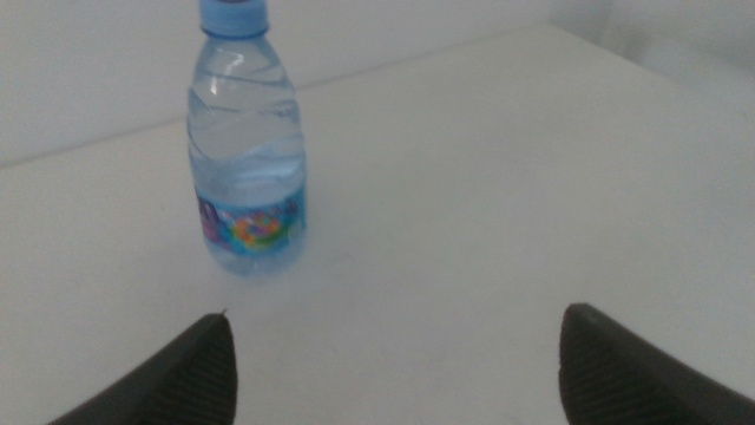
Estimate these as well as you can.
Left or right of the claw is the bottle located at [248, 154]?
Left.
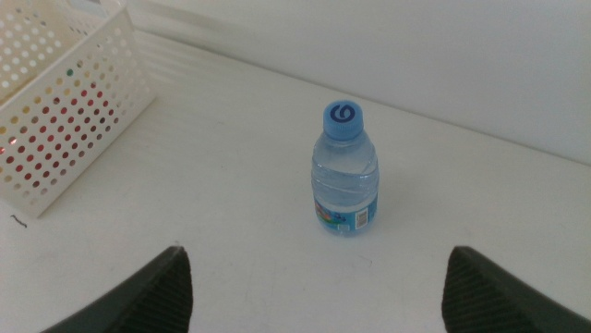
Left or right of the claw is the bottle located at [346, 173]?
Right.
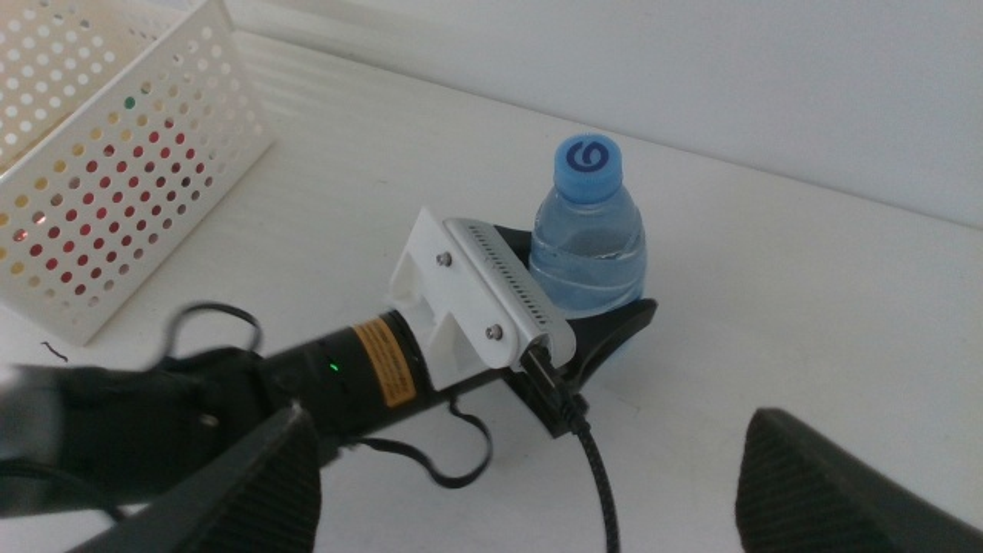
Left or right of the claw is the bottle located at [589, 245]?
Right.
